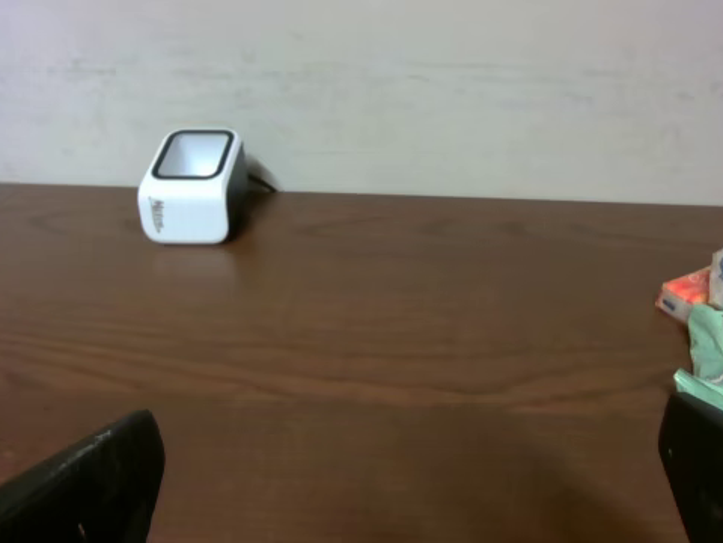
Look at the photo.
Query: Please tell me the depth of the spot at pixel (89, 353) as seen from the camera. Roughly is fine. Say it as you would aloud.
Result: Thirty-seven centimetres.
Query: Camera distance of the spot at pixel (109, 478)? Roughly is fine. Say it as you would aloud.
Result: Eight centimetres.
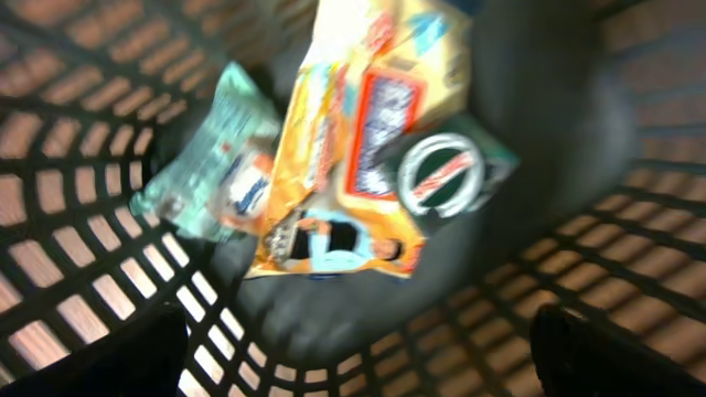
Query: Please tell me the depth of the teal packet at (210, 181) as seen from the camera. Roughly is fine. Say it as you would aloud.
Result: Twenty-four centimetres.
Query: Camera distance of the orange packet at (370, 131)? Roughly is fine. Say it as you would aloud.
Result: Twenty-four centimetres.
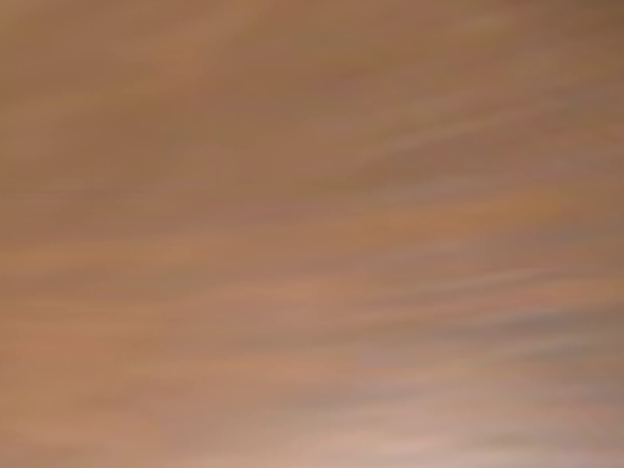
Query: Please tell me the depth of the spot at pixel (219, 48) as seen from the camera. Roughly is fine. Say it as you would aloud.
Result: Twenty-one centimetres.
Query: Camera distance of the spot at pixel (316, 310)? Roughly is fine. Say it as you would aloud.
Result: Twenty centimetres.
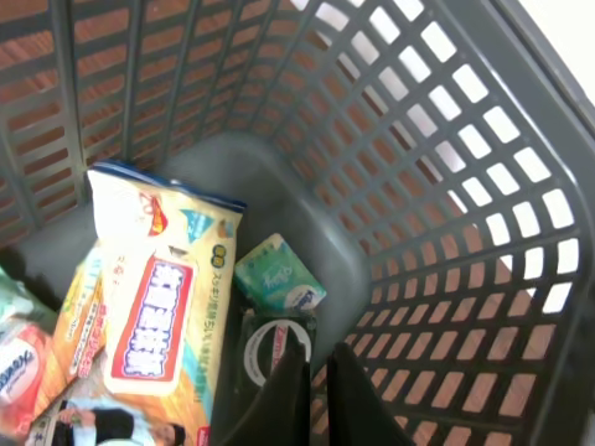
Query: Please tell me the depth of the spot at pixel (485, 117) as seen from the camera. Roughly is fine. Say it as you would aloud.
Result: Twenty-seven centimetres.
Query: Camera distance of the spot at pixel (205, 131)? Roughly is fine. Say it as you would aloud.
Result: Thirty-seven centimetres.
